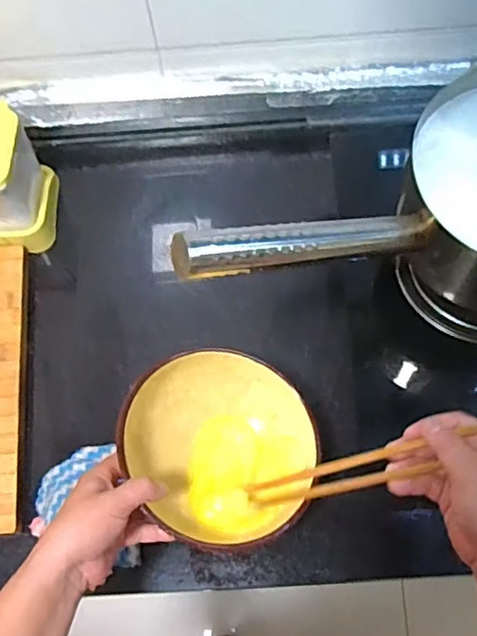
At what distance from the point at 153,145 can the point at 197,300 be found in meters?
0.227

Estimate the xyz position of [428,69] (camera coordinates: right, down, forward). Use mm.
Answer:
(222, -280, 736)

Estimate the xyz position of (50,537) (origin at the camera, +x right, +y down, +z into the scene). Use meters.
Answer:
(-0.134, 0.156, 0.393)

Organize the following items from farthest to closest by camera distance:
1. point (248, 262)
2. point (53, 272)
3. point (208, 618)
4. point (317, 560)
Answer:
point (208, 618), point (53, 272), point (317, 560), point (248, 262)

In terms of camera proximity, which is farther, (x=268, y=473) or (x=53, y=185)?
(x=53, y=185)

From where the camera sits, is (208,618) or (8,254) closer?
(8,254)

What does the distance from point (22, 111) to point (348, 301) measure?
435 millimetres

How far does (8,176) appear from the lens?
650mm

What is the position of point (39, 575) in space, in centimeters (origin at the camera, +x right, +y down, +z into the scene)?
(-13.8, 17.7, 37.6)

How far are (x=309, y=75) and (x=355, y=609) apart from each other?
99.7cm

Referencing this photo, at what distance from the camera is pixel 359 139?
2.251ft

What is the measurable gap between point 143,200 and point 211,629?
2.857 feet

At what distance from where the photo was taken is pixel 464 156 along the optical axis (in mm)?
516

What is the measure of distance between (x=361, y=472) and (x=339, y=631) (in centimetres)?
87.1

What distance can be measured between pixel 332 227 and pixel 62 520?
0.291 meters

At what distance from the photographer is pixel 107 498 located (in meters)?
0.421

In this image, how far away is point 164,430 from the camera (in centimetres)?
52.3

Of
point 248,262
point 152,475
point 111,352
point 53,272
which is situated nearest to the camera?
point 248,262

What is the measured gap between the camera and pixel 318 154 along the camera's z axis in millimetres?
797

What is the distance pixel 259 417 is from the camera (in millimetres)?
552

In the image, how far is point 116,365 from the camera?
25.93 inches

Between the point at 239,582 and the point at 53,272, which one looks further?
the point at 53,272

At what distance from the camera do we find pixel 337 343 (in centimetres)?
65.3
